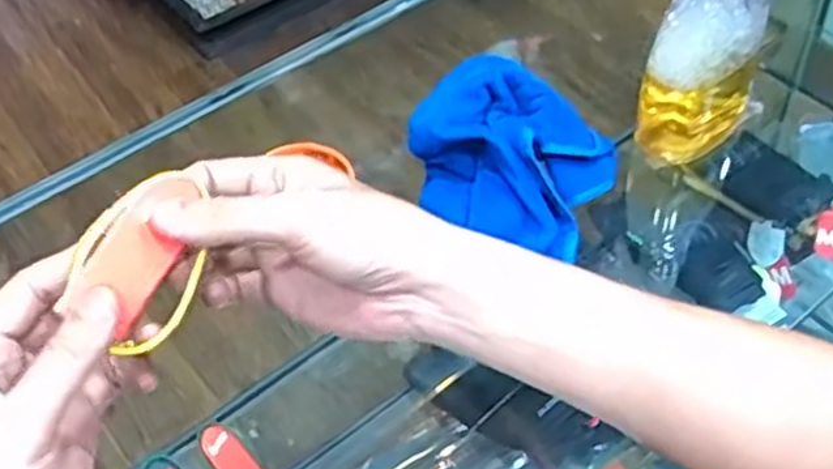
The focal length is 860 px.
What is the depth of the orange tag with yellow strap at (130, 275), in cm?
36.0
